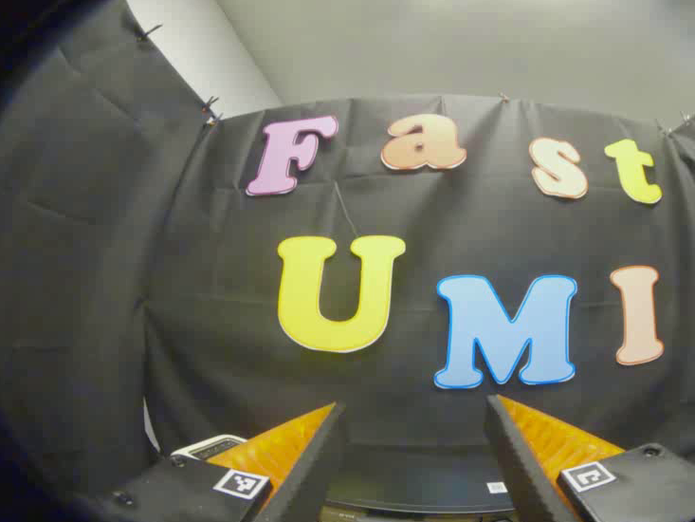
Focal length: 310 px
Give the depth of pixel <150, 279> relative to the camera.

About 87.6 centimeters from the camera.

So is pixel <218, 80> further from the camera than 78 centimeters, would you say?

Yes

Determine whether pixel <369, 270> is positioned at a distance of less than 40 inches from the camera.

Yes

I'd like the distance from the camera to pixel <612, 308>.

It's about 54.2 centimeters away.

